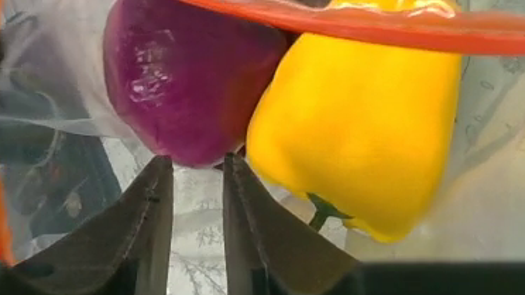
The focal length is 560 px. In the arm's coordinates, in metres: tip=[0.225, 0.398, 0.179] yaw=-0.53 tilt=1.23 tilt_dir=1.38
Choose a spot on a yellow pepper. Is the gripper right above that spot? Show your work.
Yellow pepper: at (350, 129)
Where the gripper would land: (299, 178)
Error right in the image ≈ 0.018 m
Error up in the image ≈ 0.014 m
Image right, in the arm's axes = (cos(yaw), sin(yaw)) = (cos(-0.53), sin(-0.53)) = (0.863, -0.506)
Image up, in the arm's axes = (-sin(yaw), cos(yaw)) = (0.506, 0.863)
Move = error right * image right + error up * image up = 0.018 * (0.863, -0.506) + 0.014 * (0.506, 0.863) = (0.023, 0.003) m
Goal = tip + move = (0.225, 0.398) + (0.023, 0.003) = (0.248, 0.401) m
Distance to move = sqrt(0.023^2 + 0.003^2) = 0.023 m
Lined up (within 0.02 m)? 0.023 >= 0.02, so no
